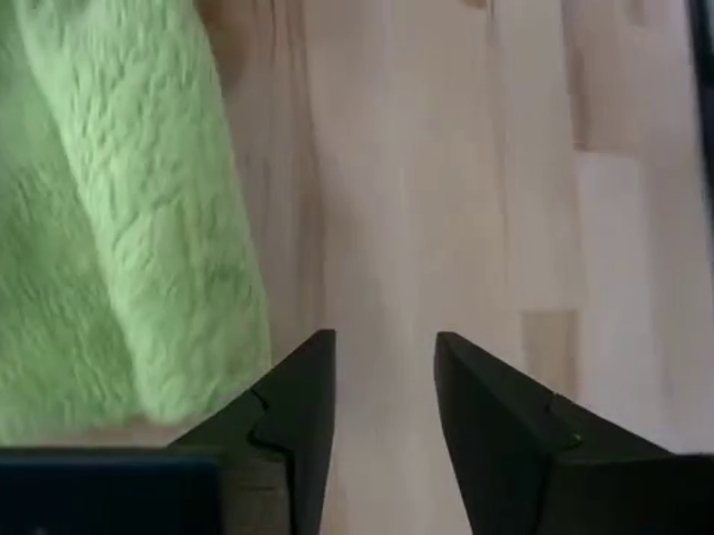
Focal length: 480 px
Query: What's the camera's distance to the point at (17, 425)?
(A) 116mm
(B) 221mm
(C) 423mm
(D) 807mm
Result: A
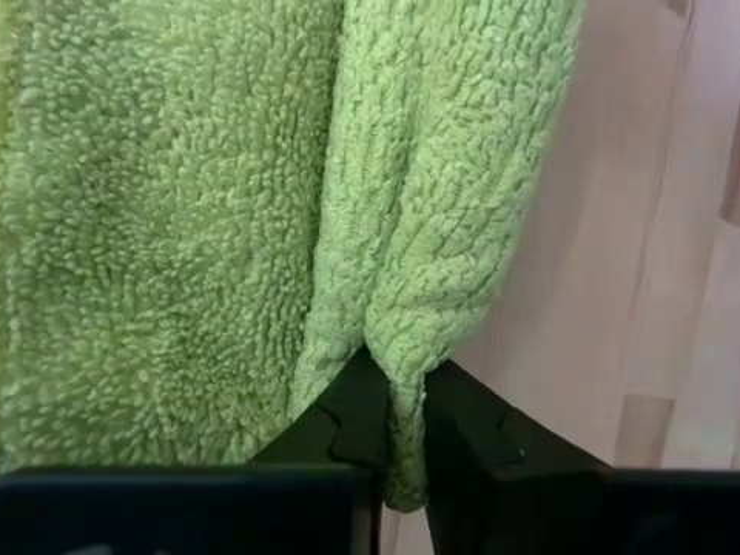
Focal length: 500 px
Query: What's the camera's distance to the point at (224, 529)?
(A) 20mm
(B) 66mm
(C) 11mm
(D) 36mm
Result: D
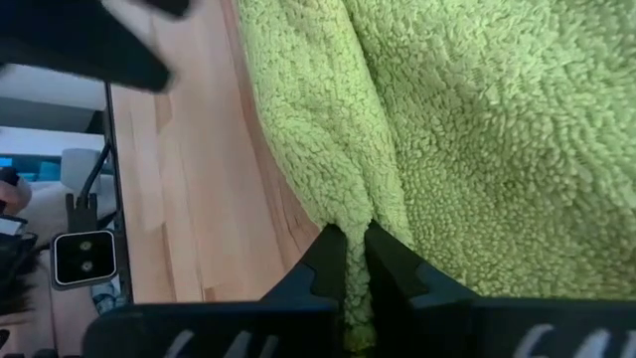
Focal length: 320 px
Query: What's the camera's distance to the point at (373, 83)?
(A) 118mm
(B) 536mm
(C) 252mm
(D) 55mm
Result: A
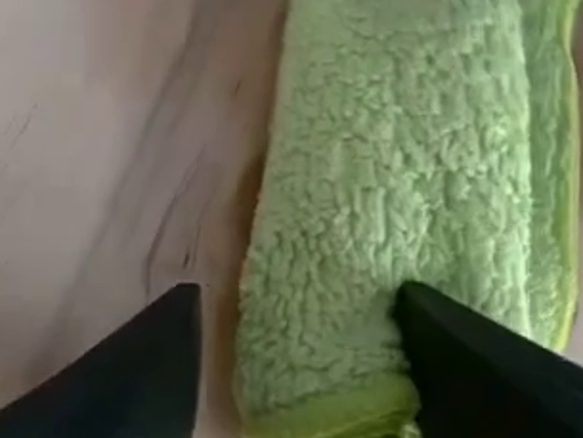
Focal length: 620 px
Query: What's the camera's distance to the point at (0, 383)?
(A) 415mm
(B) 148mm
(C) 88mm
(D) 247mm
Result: C
